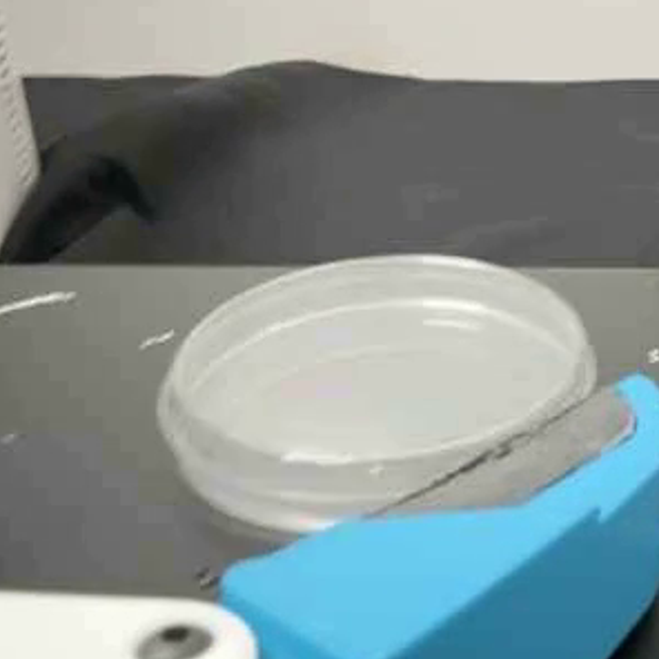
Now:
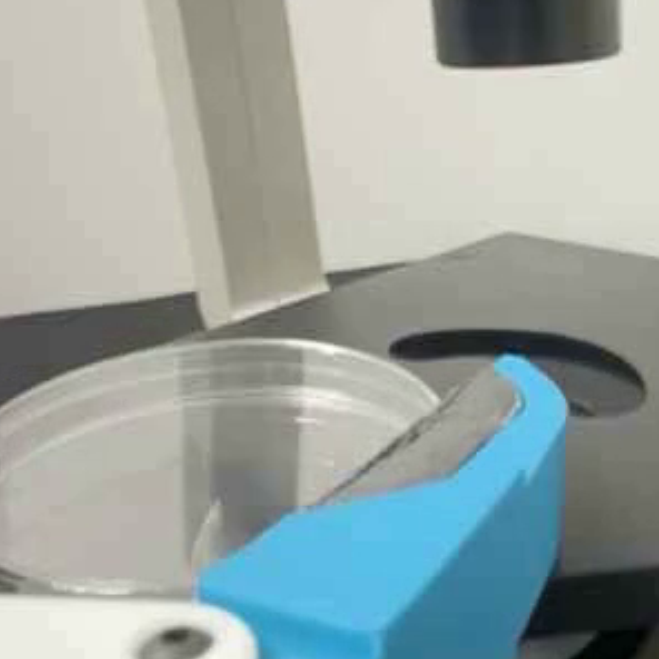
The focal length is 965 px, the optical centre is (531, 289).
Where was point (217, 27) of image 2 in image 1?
out of view
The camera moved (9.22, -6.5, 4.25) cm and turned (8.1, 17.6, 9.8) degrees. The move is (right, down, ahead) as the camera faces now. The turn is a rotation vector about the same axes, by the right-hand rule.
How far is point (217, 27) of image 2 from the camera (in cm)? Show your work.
Match in image 1: out of view, so can't triangulate
Depth by eye ≈ 33.6 cm
